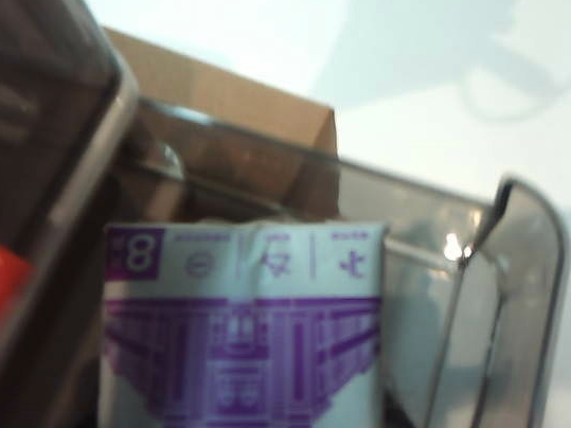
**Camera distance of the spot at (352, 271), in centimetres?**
That's 8.0 centimetres.

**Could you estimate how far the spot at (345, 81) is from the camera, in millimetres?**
Looks like 296 millimetres.

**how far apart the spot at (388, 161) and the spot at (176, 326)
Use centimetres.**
My estimate is 21.2 centimetres.

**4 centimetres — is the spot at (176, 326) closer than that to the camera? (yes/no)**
no

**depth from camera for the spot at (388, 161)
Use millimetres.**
Its depth is about 271 millimetres.

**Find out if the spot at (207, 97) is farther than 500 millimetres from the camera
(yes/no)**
no

